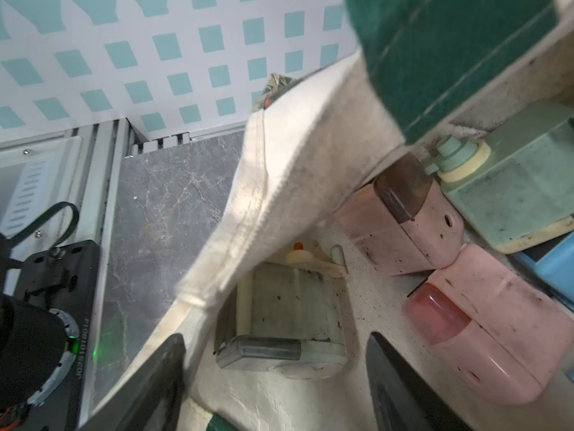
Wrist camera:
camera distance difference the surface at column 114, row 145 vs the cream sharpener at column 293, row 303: 7.7in
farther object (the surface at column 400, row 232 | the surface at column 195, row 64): The surface at column 195, row 64
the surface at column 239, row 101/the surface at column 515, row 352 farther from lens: The surface at column 239, row 101
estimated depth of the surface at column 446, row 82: 2.6in
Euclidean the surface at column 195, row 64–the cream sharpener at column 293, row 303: 13.8in
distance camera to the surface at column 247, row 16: 13.6in
